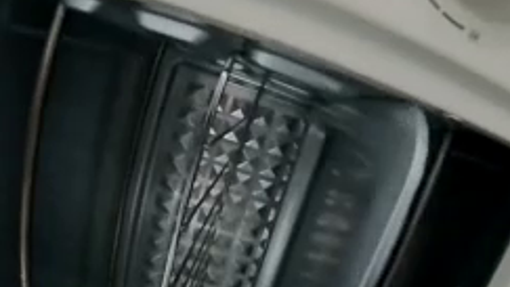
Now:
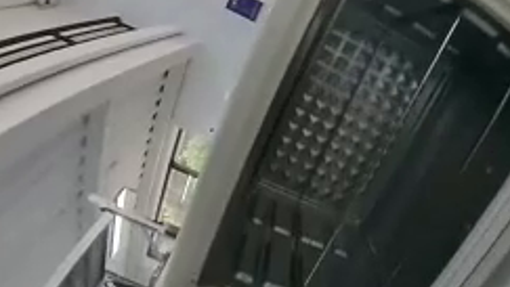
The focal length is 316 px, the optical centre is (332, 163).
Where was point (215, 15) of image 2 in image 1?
hidden
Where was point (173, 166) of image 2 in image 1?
hidden
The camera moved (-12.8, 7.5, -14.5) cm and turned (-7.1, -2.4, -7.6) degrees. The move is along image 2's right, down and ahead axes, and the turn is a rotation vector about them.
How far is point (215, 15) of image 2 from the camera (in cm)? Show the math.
Same point in image 1: hidden, so can't triangulate
Estimated depth ≈ 390.9 cm
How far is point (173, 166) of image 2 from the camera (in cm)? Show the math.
Same point in image 1: hidden, so can't triangulate
Estimated depth ≈ 505.0 cm
